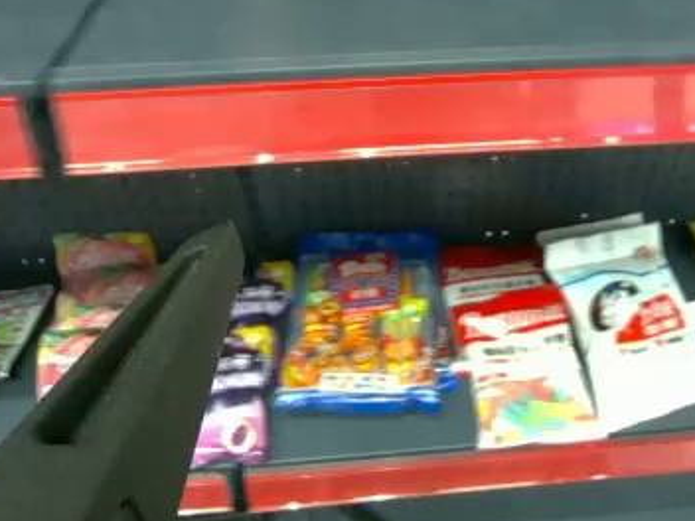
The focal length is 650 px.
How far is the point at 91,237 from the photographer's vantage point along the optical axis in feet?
2.69

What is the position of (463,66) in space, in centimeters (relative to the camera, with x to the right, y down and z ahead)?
(5.8, -9.7, 32.1)

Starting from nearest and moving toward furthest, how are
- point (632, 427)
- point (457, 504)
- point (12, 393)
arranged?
point (632, 427)
point (12, 393)
point (457, 504)

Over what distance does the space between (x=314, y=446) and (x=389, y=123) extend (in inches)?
15.42

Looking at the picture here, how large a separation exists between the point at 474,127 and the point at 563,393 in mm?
380

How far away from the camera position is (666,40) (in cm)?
31.9

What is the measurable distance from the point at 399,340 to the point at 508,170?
23.4 centimetres

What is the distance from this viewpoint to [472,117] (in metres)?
0.33

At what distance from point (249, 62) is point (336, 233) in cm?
45.2

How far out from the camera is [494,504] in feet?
3.10

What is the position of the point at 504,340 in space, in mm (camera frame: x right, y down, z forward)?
(161, 83, 645)

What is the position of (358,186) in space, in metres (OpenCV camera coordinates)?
(0.015, -0.083, 0.747)

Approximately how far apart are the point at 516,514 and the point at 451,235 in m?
0.45

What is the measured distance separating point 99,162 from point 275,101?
0.09 m

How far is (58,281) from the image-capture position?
85.2 cm

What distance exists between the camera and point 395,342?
67.0 cm

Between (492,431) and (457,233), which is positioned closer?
(492,431)

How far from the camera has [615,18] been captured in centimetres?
34.3

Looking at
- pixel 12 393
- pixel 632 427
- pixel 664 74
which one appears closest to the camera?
pixel 664 74

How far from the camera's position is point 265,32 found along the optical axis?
0.36 meters

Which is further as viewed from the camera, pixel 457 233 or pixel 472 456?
pixel 457 233

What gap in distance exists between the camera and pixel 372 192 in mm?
753

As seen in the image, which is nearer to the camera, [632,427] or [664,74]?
[664,74]
